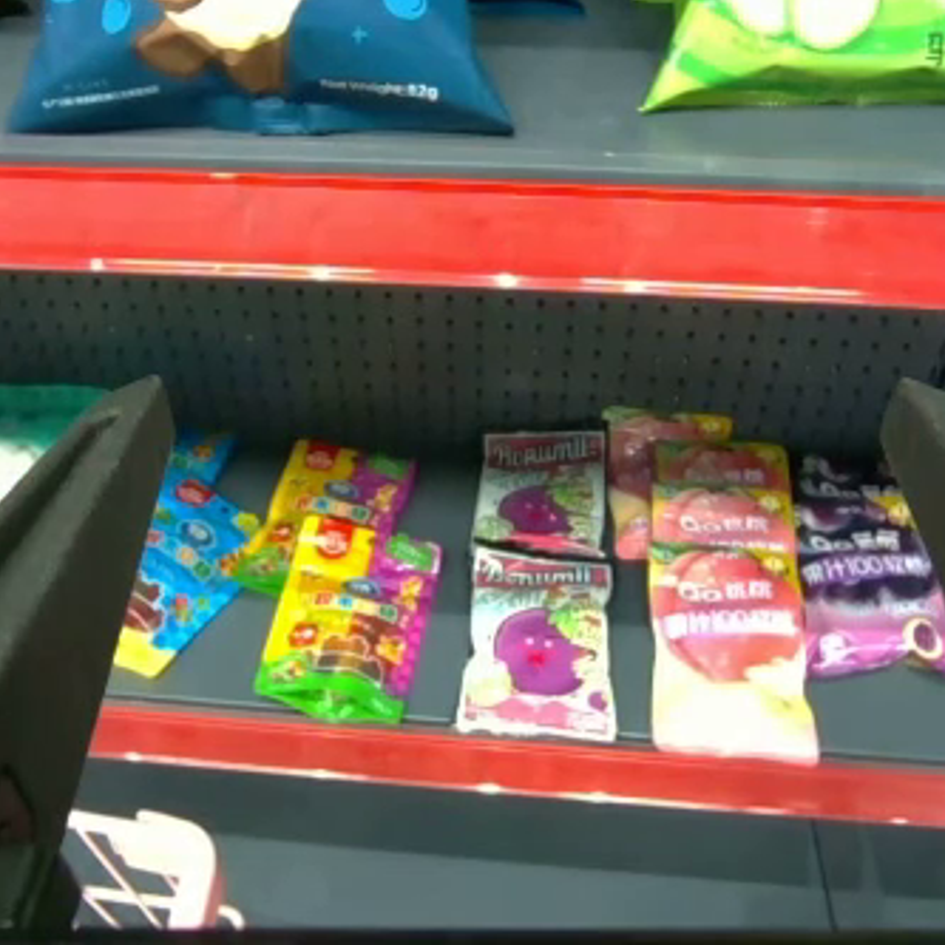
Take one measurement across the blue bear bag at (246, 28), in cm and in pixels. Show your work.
True span ≈ 17.2 cm
Edges: (43, 28), (469, 28)
Span in pixels = 469 − 43 = 426 px
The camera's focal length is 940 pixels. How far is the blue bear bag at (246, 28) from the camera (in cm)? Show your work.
Depth = focal length × true span ÷ span in pixels = 940 × 17.2 ÷ 426 = 38.0 cm
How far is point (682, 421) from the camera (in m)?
0.830
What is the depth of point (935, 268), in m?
0.360
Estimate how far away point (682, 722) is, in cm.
64.8
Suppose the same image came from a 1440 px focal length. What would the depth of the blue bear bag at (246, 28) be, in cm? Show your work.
Depth = focal length × true span ÷ span in pixels = 1440 × 17.2 ÷ 426 = 58.1 cm
